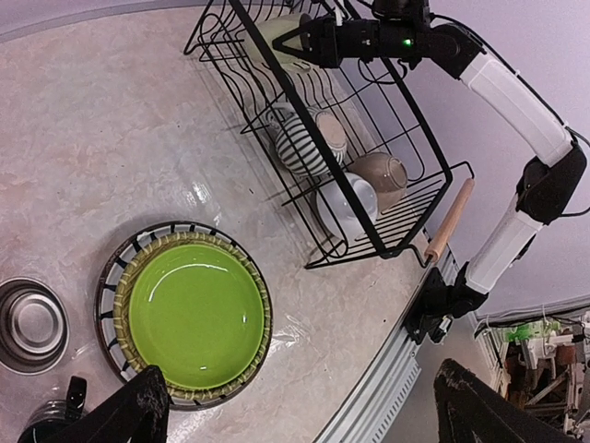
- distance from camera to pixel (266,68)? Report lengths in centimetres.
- About 55 centimetres.
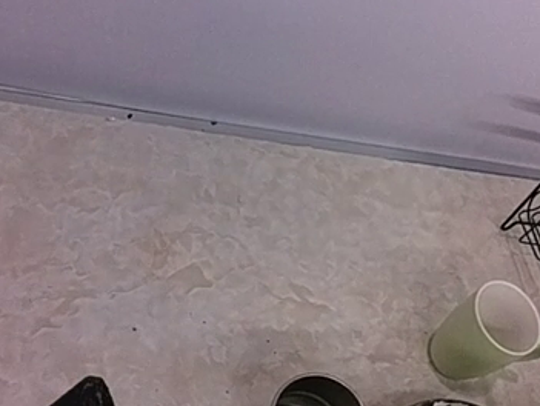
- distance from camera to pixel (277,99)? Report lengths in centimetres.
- About 65 centimetres.
